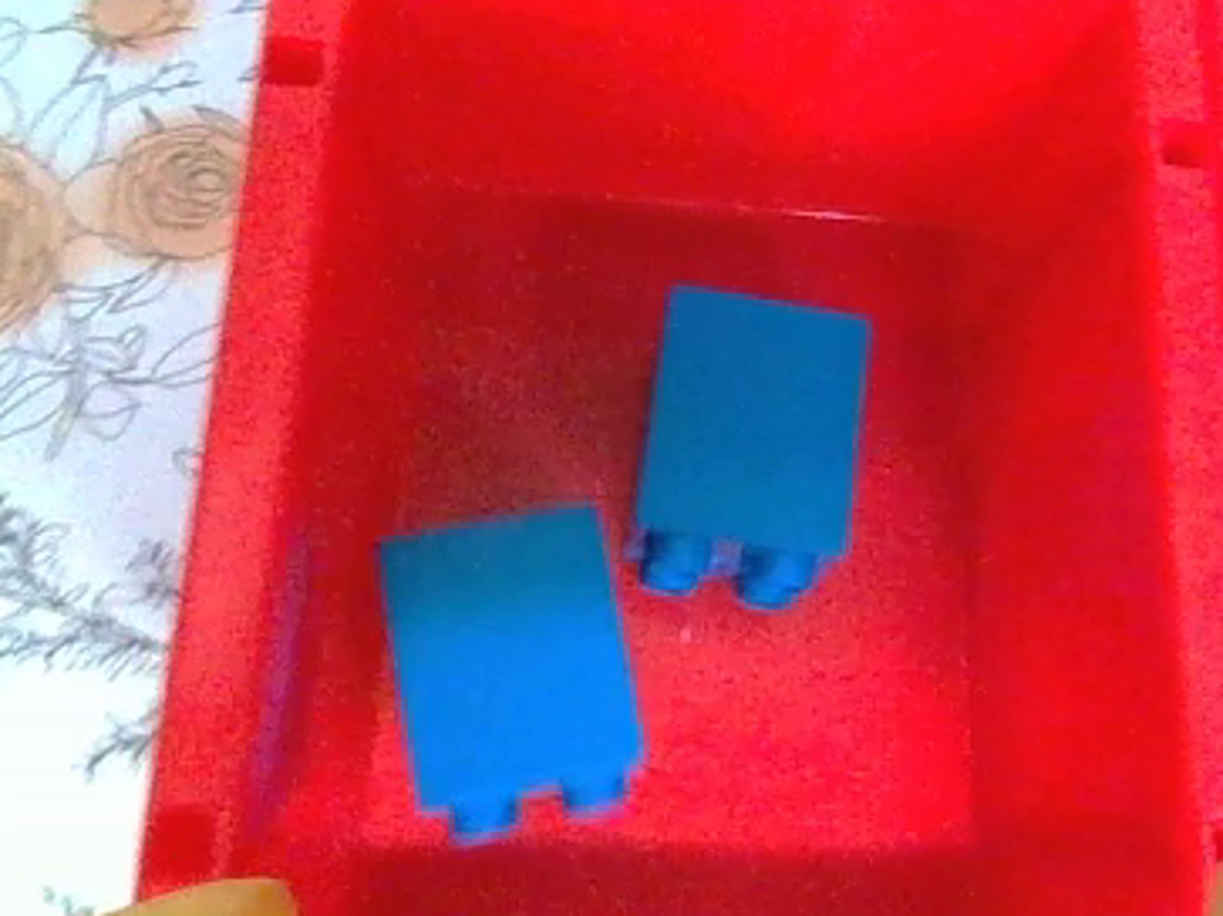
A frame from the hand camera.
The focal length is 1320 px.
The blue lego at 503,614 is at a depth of 18.4 centimeters.
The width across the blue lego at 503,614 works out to 3.1 centimeters.
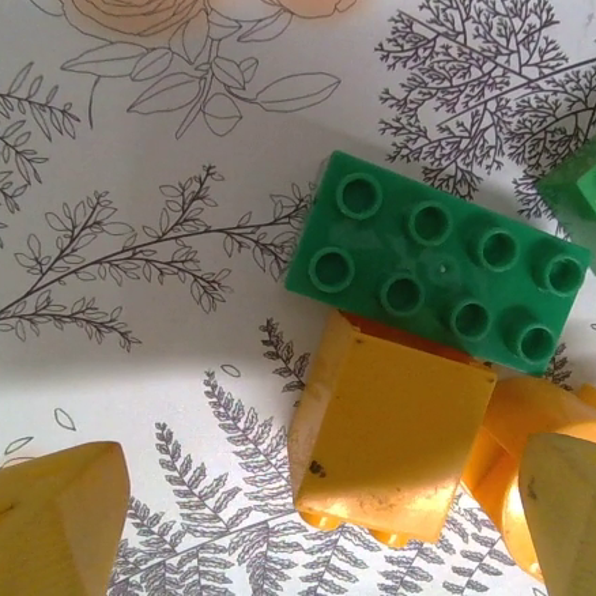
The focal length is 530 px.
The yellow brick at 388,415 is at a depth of 10.5 centimeters.
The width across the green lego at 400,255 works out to 3.1 centimeters.
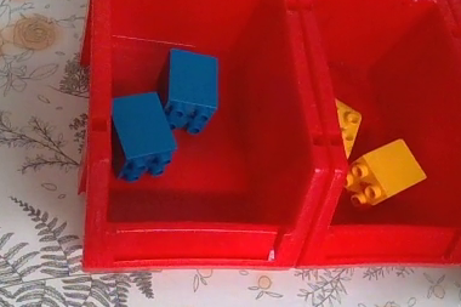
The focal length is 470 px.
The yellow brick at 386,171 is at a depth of 30.7 centimeters.
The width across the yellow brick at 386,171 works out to 3.1 centimeters.
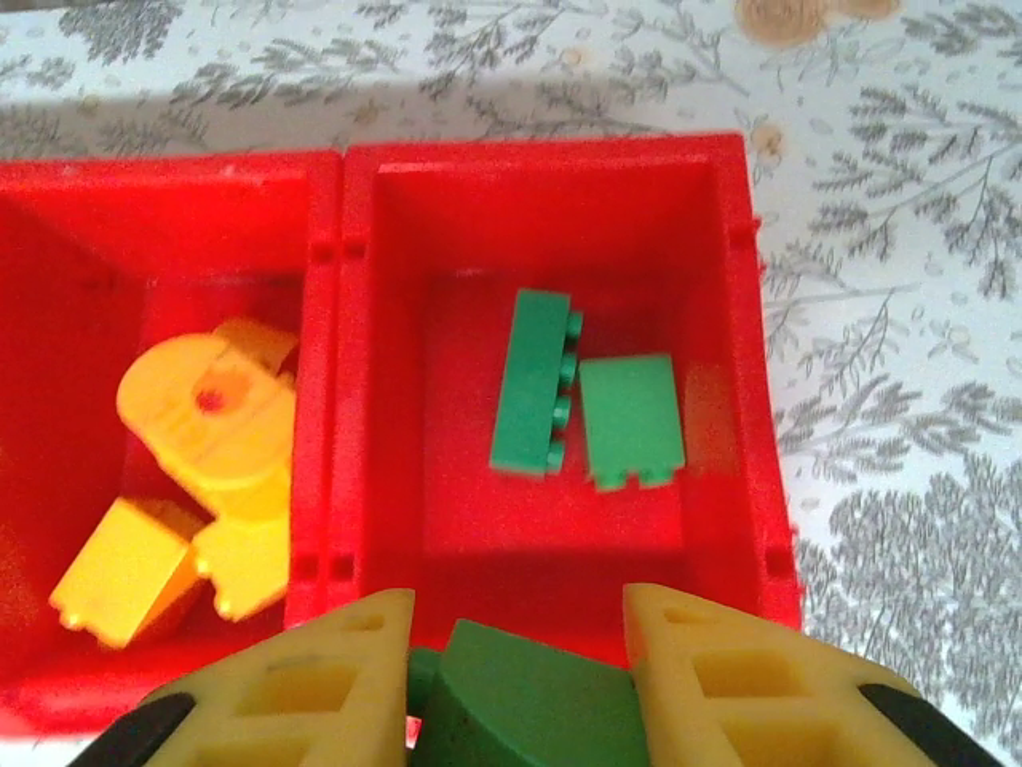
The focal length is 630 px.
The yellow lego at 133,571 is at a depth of 20.7 centimeters.
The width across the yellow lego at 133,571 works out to 3.9 centimeters.
